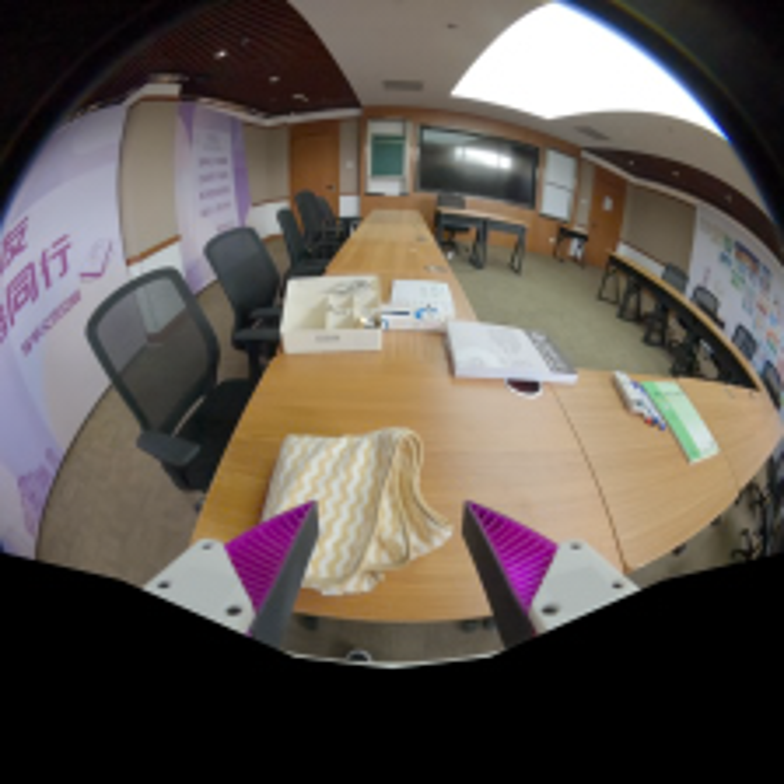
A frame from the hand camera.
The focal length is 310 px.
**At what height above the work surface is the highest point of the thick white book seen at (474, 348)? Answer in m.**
Roughly 0.027 metres.

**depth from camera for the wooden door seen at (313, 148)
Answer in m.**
Roughly 3.994 metres.

